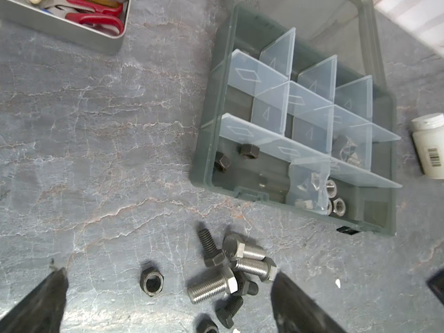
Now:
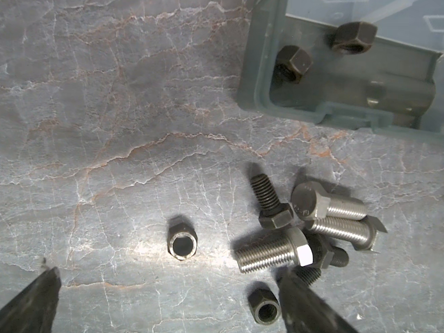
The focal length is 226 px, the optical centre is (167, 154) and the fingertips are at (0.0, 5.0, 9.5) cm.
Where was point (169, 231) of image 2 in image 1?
[142, 273]
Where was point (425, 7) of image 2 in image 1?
[277, 143]
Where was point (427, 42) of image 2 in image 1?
[283, 156]
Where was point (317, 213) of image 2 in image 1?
[238, 254]
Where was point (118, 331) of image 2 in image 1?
out of view
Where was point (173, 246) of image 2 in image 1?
[146, 284]
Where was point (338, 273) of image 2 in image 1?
[253, 302]
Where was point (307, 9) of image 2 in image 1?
[227, 134]
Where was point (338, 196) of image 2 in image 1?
[249, 244]
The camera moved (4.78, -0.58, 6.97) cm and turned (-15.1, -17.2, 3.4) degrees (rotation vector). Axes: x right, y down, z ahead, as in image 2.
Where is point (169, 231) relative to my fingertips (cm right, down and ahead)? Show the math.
Same point in image 1: (142, 273)
Lens distortion: small
Without the rotation = (142, 273) rotated by (15.1, 17.2, -3.4) degrees = (215, 205)
Parallax in x = 215 - 169 = 46 px
Pixels from centre = 215 - 167 = 48 px
Depth = (focal length * move right - pixels from centre * move ahead) / parallax = (226 * 4.78 - 48 * 6.97) / 46 = (1080.28 - 334.56) / 46 = 745.72 / 46 = 16.2 cm
Right of the camera ≈ 0.2 cm
Down from the camera ≈ 5.2 cm
From the fingertips = (right, down, depth) - fingertips = (0.2, 5.2, 16.2) - (0.0, 5.0, 9.5) = (0.2, 0.2, 6.7) cm
If I closed now, would that point be between the fingertips? no
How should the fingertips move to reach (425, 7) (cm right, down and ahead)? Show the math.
Same point in image 1: (277, 143)
Lens distortion: small, but non-square pixels can throw off triangulation
Depth by eye ≈ 12.1 cm
Right of the camera ≈ 13.9 cm
Down from the camera ≈ -7.4 cm
From the fingertips = (right, down, depth) - fingertips = (13.9, -7.4, 12.1) - (0.0, 5.0, 9.5) = (13.9, -12.4, 2.6) cm
If I closed now, would that point be between the fingertips? no
